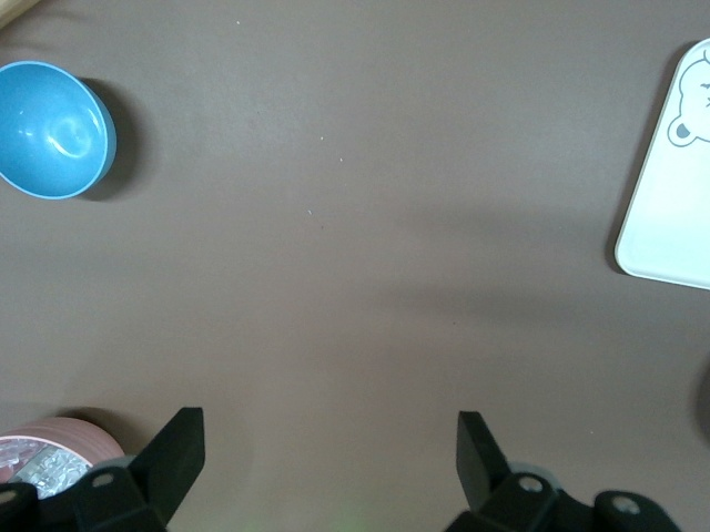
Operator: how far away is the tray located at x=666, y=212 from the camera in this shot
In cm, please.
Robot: About 51 cm.
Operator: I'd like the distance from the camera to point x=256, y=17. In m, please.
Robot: About 0.46 m.
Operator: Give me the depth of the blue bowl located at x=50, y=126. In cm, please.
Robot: About 47 cm.
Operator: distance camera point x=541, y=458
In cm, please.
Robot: About 60 cm.
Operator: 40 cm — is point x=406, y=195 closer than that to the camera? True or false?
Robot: False.
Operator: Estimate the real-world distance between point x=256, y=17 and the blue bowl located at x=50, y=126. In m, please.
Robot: About 0.26 m.
